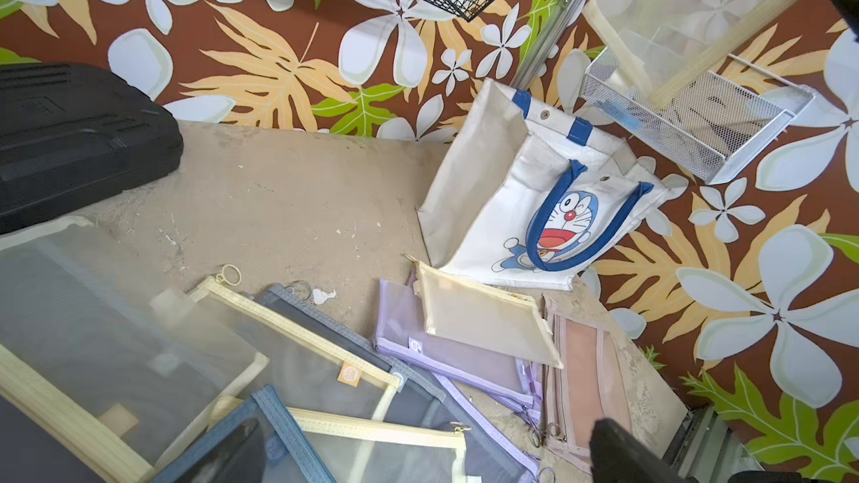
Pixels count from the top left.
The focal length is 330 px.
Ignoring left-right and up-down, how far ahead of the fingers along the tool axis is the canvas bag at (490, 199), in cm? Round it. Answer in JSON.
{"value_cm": 35}
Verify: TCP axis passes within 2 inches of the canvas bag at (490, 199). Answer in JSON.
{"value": false}
